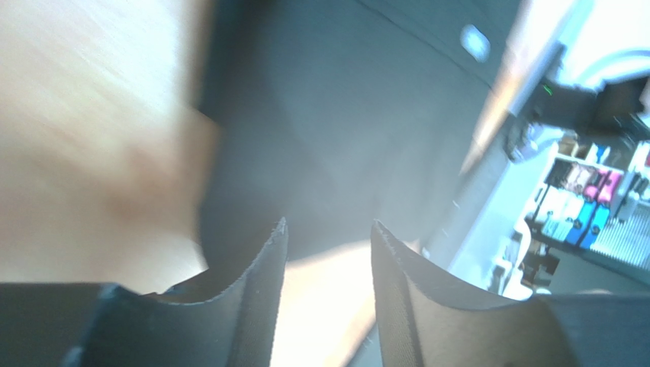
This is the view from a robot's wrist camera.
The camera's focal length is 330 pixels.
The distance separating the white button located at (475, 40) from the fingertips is 19 cm.
